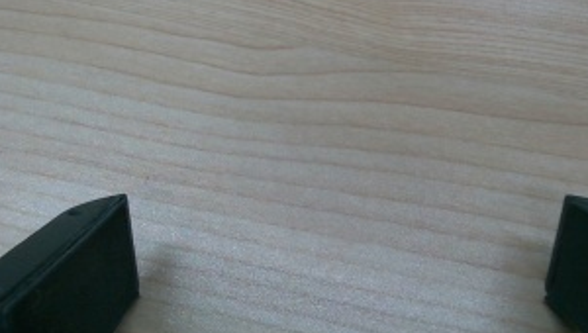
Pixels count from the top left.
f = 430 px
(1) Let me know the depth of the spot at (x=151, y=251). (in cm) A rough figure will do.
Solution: 10cm
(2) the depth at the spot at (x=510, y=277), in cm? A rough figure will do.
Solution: 10cm
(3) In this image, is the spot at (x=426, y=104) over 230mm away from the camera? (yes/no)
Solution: no
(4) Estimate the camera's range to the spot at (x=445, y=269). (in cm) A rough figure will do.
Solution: 10cm
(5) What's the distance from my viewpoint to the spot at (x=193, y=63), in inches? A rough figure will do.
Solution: 5in
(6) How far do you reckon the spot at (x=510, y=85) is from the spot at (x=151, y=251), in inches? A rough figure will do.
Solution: 4in
